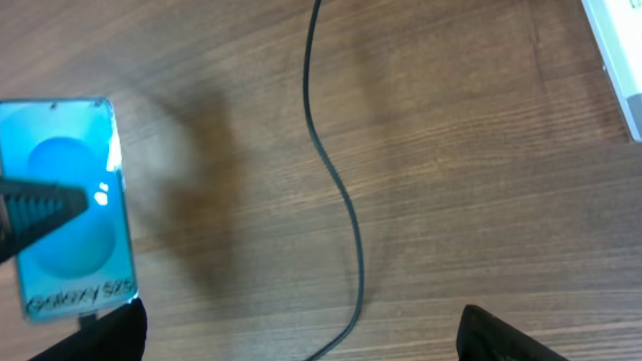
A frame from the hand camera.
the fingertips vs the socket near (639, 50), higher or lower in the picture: lower
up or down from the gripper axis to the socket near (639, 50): up
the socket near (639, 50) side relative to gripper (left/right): right
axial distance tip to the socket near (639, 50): 153 mm
